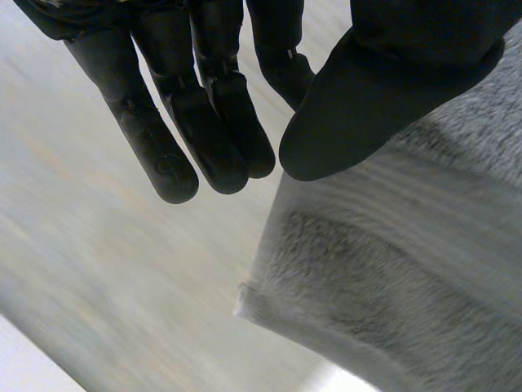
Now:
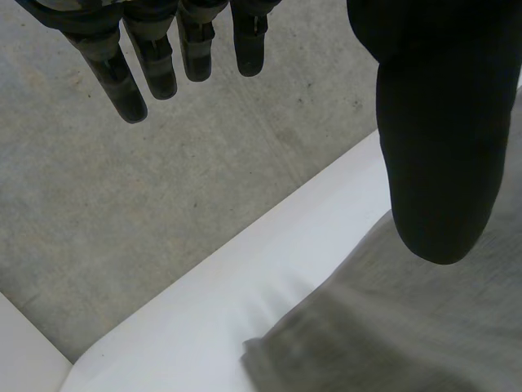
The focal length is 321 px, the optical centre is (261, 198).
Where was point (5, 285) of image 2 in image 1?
out of view
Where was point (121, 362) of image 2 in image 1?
out of view
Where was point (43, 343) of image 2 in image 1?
out of view
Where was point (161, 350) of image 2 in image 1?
out of view
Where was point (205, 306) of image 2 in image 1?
out of view
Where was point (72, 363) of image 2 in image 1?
out of view
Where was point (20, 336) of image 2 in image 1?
out of view
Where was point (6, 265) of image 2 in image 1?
out of view
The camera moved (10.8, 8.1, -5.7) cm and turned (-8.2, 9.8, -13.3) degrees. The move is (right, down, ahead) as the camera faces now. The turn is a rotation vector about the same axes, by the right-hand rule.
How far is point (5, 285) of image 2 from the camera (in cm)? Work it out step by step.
In image 1: out of view, so can't triangulate
Estimated depth ≈ 56.1 cm
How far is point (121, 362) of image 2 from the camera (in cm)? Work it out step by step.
In image 1: out of view, so can't triangulate
Estimated depth ≈ 44.9 cm
